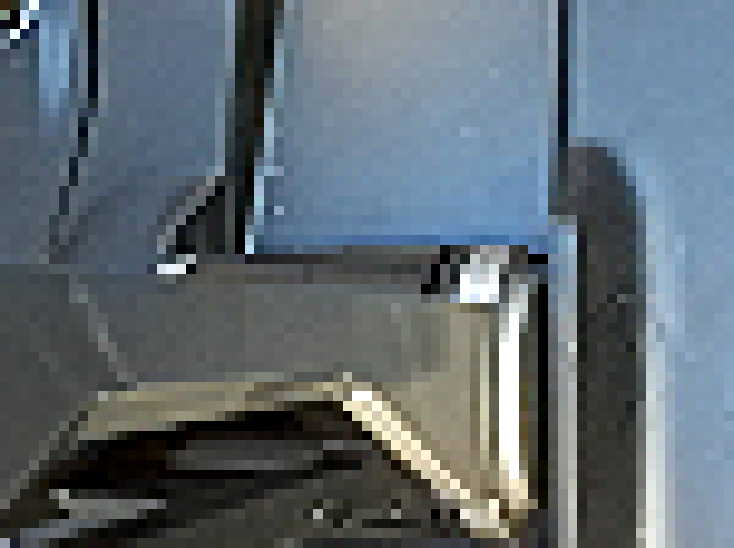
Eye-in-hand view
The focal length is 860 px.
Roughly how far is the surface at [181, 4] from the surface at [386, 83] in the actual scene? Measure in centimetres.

13.5 cm

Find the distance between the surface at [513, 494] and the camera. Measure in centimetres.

35.9 cm

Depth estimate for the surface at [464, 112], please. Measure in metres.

0.469 m

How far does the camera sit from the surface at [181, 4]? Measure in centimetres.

51.5 cm

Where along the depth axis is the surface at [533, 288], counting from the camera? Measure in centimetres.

37.7 cm

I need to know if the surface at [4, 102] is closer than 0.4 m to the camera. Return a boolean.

False

